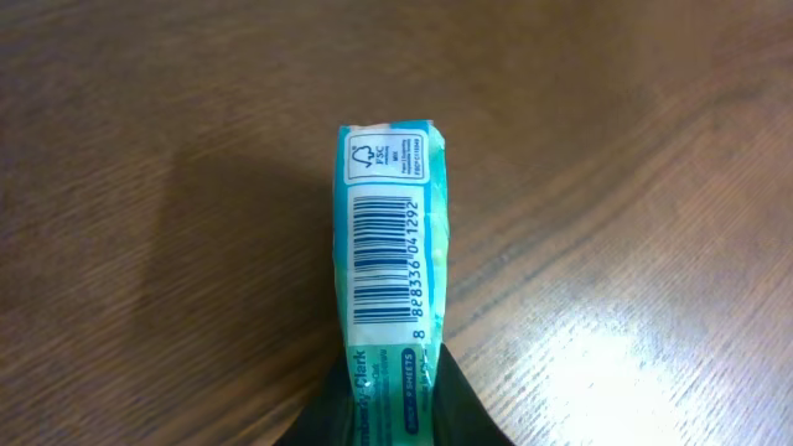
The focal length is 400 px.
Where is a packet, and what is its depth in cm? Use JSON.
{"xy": [389, 185], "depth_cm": 8.6}
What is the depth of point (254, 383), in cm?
11.9
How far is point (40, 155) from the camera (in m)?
0.12
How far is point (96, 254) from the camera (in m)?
0.12
